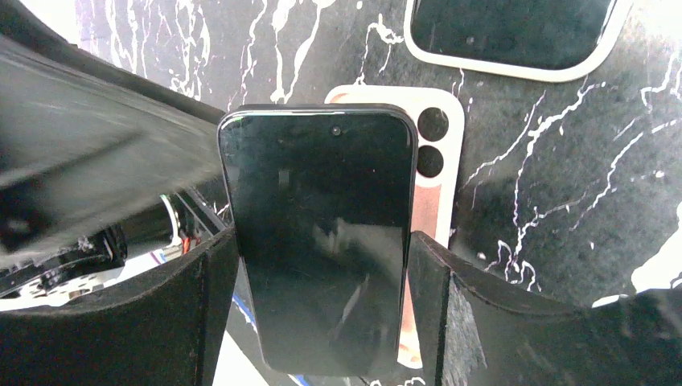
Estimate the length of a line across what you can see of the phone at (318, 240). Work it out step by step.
True size ≈ 6.9 cm
Endpoints: (237, 240), (408, 240)
Apparent size = 408 - 237 = 171 px
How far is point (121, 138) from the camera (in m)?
0.118
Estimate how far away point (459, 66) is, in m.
0.139
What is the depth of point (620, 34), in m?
0.114
